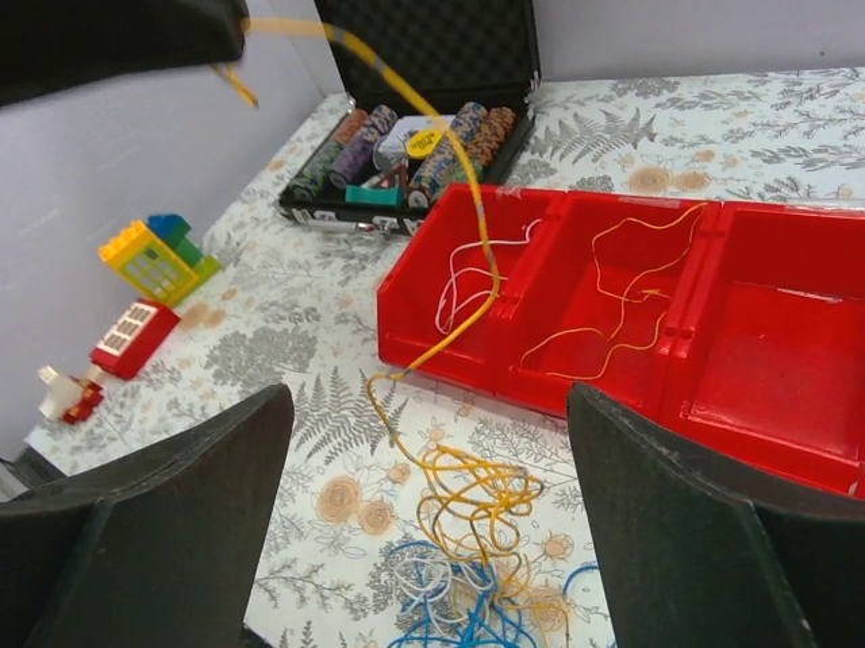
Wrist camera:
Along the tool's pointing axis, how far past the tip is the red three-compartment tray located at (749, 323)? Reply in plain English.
Something like 182 mm.
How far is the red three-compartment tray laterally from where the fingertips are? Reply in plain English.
Maybe 242 mm right.
